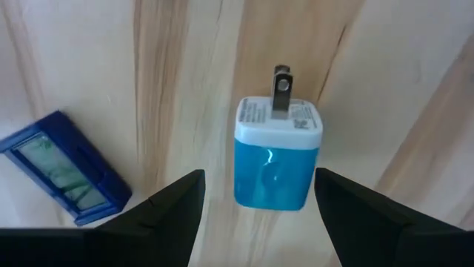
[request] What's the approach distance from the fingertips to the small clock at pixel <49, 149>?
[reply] around 0.012 m
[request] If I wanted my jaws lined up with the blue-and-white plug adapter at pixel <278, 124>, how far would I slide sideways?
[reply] right 0.004 m
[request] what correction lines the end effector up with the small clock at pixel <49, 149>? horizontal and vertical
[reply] left 0.105 m, up 0.008 m
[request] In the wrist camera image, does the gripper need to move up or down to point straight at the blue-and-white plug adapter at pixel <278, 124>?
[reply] up
